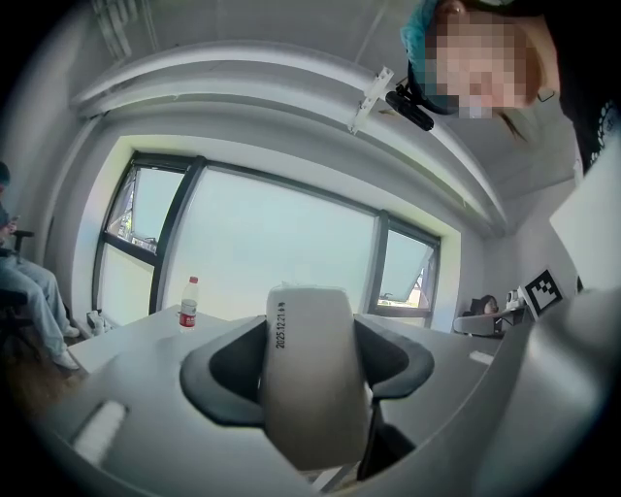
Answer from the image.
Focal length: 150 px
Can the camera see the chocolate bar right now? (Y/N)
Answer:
N
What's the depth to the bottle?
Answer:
42.0 cm
